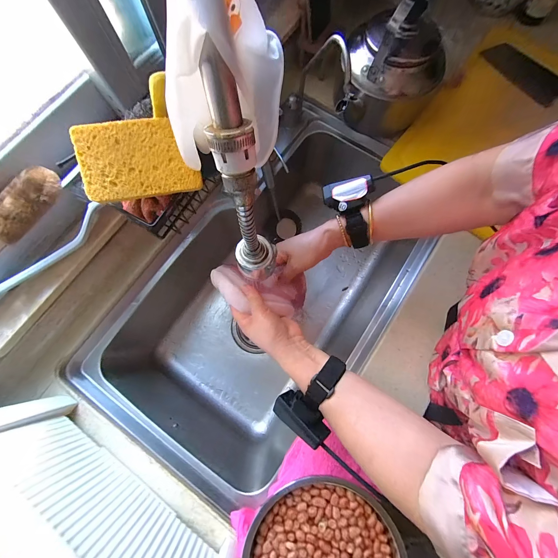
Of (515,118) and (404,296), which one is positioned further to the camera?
(515,118)

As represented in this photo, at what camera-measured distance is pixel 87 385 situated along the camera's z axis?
0.435 meters

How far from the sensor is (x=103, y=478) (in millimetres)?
334

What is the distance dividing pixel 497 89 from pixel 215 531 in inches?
38.80

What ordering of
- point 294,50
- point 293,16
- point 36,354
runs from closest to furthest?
1. point 36,354
2. point 293,16
3. point 294,50

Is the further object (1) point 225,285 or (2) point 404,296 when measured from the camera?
(2) point 404,296

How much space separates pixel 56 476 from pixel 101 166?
348 mm

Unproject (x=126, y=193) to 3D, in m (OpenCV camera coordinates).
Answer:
(-0.151, -0.085, 0.248)

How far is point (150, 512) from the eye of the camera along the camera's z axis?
33.2 centimetres

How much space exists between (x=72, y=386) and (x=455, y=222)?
624 millimetres

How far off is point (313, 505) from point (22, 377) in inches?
20.15

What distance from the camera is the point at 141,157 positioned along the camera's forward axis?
245 millimetres

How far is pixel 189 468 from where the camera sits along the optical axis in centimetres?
41.2

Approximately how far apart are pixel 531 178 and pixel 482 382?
0.617 ft

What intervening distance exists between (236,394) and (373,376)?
0.363 metres

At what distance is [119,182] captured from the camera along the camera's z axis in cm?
24.5

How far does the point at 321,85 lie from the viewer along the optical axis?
54.5 centimetres

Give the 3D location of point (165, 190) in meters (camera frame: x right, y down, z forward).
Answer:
(-0.116, -0.089, 0.255)

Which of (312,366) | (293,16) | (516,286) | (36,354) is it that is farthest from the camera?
(293,16)

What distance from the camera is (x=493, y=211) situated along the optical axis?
27.6 cm

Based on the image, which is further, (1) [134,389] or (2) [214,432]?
(2) [214,432]

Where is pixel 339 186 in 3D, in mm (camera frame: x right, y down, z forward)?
(84, -128, 351)

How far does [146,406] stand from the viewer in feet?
1.522
